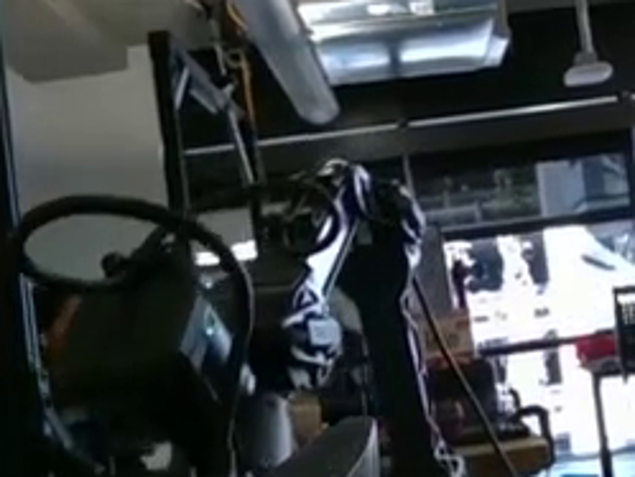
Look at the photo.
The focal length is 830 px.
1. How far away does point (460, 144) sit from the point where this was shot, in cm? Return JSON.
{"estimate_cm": 466.7}
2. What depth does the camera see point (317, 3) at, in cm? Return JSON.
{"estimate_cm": 401.6}
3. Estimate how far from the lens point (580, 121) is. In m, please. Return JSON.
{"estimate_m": 4.581}
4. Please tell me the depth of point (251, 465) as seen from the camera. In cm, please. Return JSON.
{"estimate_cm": 36.3}
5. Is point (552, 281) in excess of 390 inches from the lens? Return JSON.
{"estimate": false}
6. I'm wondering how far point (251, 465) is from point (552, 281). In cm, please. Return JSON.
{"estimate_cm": 432.8}
